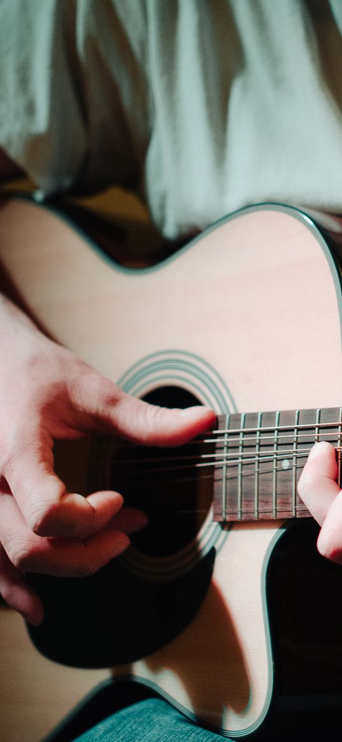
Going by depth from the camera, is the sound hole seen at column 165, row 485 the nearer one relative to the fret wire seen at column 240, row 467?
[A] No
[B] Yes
A

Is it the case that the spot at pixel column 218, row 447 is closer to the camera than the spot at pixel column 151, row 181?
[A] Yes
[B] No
A

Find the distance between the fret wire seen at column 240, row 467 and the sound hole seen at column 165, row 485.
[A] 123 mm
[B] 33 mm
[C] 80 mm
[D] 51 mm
C

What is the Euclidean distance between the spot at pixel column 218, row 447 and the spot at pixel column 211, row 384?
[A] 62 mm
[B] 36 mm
B

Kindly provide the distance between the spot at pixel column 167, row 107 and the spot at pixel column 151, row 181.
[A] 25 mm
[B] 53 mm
B

